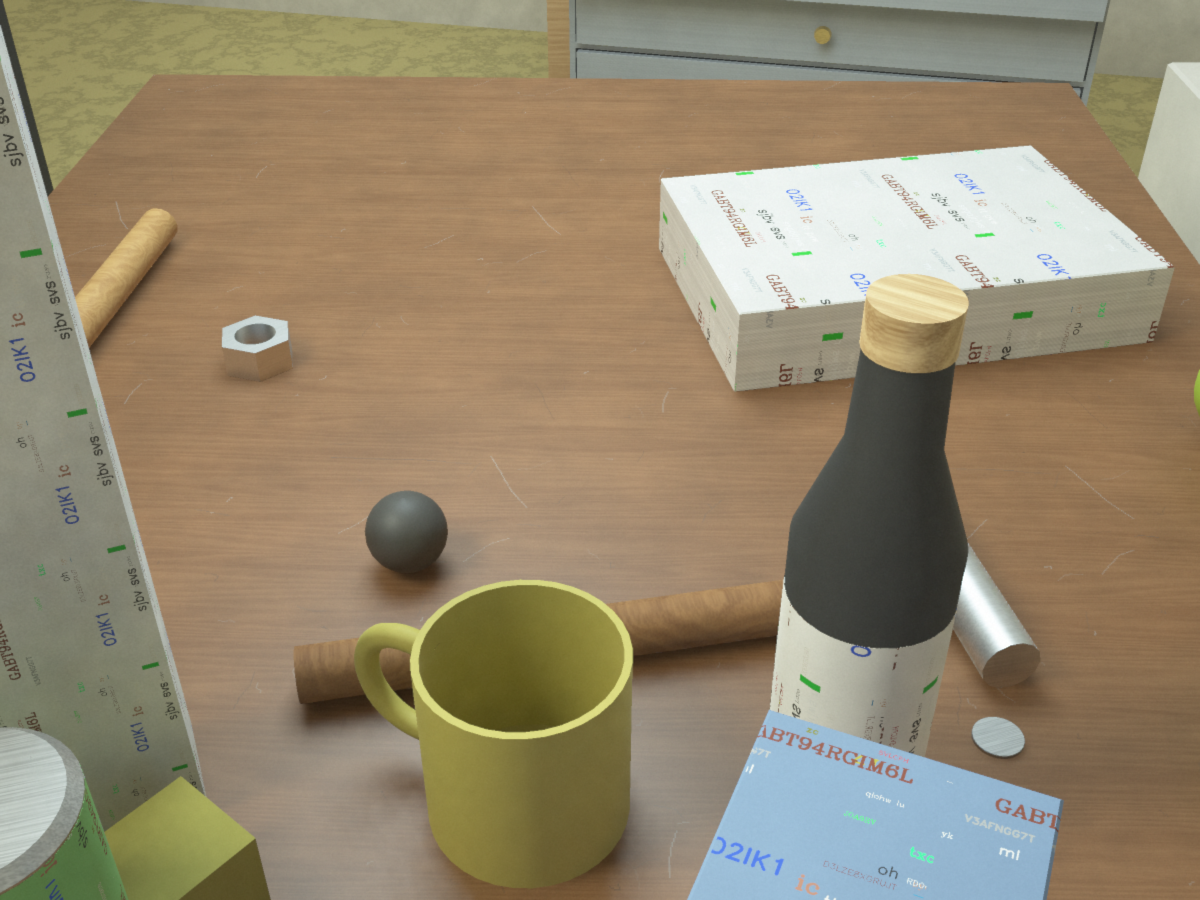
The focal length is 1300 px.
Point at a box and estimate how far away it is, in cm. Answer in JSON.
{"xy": [873, 220], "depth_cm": 82.6}
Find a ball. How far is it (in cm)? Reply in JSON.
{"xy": [406, 531], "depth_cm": 61.0}
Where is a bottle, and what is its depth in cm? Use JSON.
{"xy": [880, 534], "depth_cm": 41.3}
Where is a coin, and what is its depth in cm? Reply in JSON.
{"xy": [998, 737], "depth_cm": 54.8}
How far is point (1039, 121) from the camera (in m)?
1.096
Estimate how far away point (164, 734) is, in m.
0.486
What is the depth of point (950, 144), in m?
1.057
